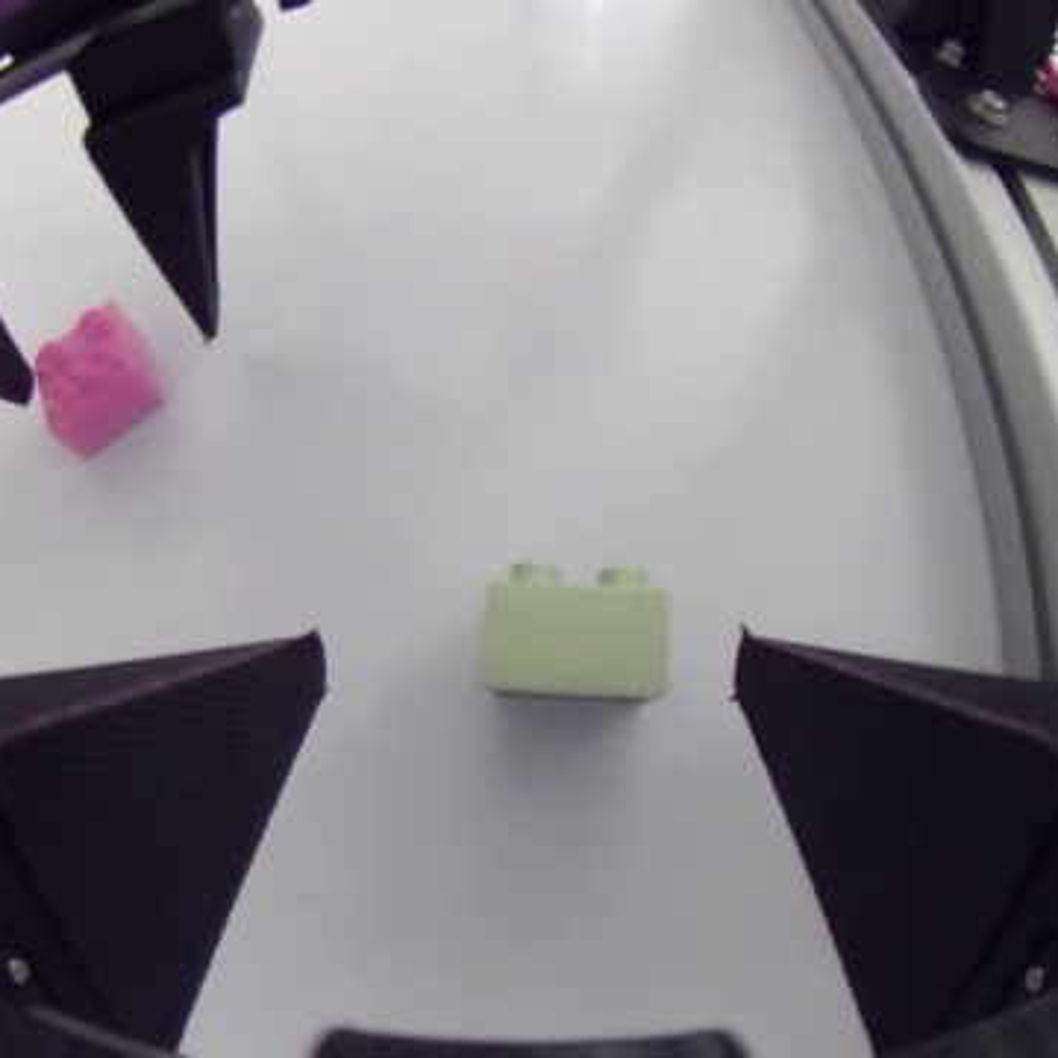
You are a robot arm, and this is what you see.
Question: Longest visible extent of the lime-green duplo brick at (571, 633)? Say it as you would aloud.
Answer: Three centimetres.

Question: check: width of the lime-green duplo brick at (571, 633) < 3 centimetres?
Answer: Yes.

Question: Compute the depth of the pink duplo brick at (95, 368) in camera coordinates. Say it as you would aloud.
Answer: Fifteen centimetres.

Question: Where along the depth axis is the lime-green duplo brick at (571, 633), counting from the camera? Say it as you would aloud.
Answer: Eleven centimetres.

